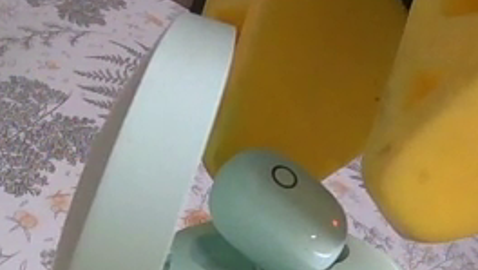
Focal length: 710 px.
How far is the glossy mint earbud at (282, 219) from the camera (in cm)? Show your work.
Physical span ≈ 2.0 cm
Edge pixels: (223, 169), (332, 262)
Span in the image = √((332 − 223)² + (262 − 169)²) = 143 px
Distance = focal length × physical span / span in the image = 710 × 2.0 / 143 = 9.9 cm
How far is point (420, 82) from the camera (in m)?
0.085
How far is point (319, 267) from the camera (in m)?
0.097
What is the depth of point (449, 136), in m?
0.082
